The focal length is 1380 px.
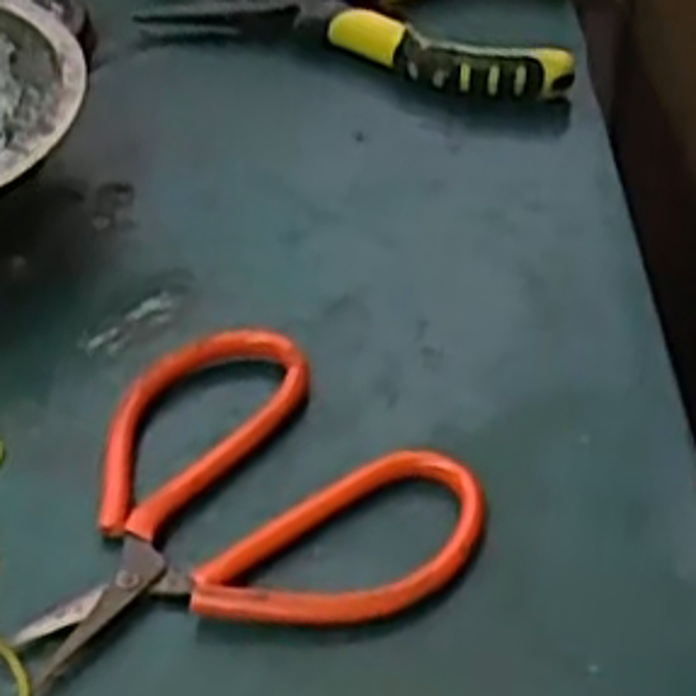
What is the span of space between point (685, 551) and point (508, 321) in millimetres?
90

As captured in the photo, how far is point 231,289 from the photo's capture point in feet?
1.326

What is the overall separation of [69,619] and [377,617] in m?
0.071

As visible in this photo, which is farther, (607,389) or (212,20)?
(212,20)

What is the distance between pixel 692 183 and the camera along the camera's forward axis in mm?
813

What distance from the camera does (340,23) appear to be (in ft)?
1.542

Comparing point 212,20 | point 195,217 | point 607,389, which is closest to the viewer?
point 607,389

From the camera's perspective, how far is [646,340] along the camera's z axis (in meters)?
0.378

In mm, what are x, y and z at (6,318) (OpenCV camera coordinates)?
(-96, -8, 398)

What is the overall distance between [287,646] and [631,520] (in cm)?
9.3

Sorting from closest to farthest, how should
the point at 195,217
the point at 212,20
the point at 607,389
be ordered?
the point at 607,389 → the point at 195,217 → the point at 212,20

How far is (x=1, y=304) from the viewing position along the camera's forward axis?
402 mm

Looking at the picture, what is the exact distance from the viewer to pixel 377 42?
0.466 meters

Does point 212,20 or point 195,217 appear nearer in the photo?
point 195,217

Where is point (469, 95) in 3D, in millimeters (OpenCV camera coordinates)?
(40, -82, 457)

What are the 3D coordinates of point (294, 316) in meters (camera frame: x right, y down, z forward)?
(-0.015, -0.009, 0.391)

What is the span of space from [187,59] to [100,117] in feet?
0.148

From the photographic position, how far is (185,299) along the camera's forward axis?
40.1cm

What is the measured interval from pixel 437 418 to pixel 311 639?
0.075 meters

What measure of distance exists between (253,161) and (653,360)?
0.477ft

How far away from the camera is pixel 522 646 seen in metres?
0.311

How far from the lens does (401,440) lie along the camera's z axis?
35.8cm
